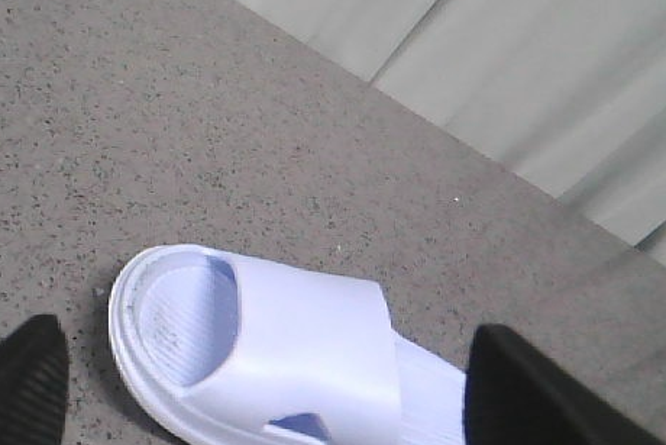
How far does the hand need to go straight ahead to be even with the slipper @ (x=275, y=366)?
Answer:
Around 5.7 in to go.
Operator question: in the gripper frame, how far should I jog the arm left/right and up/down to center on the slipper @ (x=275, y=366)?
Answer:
It's 0.1 in to the right and 4.1 in down.
